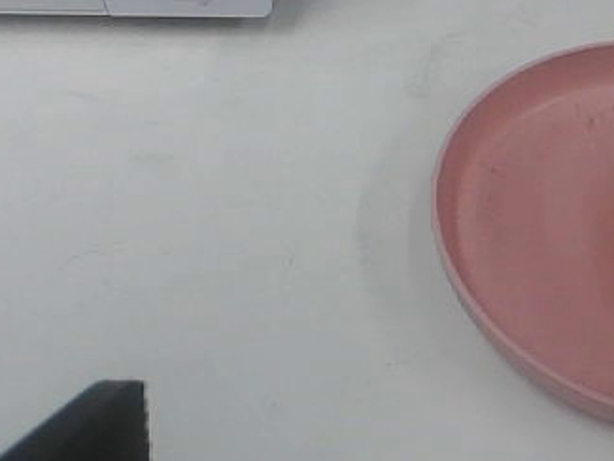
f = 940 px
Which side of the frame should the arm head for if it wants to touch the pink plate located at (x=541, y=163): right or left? Right.
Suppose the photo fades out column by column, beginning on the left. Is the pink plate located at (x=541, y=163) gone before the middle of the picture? No.
